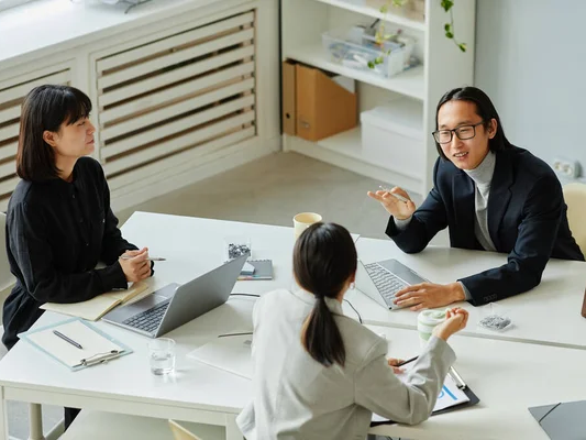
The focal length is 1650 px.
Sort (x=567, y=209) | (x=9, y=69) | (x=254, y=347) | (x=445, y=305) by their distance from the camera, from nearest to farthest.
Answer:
1. (x=254, y=347)
2. (x=445, y=305)
3. (x=567, y=209)
4. (x=9, y=69)

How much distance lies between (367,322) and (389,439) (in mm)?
537

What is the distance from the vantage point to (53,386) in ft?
13.3

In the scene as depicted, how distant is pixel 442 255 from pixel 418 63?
3.11 meters

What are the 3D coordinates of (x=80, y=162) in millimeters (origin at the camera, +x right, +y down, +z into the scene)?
(-638, -174, 4955)

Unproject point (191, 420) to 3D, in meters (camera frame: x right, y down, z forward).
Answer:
(-0.24, 0.49, 3.98)

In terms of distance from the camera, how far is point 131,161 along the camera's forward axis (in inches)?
308

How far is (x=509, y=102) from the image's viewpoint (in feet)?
24.7

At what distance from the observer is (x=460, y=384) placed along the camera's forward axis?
3977mm

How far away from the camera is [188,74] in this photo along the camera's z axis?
7.91m

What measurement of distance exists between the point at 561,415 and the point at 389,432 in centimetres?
41

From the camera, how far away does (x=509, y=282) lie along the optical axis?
4.60 meters

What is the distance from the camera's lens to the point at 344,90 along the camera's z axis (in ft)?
27.9

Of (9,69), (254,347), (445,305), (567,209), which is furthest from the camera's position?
(9,69)

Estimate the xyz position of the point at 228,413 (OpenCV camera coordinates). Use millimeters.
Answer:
(-155, 462, 3943)

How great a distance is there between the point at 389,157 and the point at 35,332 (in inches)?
154

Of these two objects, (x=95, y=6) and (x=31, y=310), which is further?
(x=95, y=6)

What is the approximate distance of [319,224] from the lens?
3.62 metres

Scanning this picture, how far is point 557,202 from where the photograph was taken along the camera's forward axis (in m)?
4.82

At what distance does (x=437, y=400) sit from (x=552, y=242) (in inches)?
39.0

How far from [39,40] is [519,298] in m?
3.14

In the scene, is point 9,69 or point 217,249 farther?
point 9,69
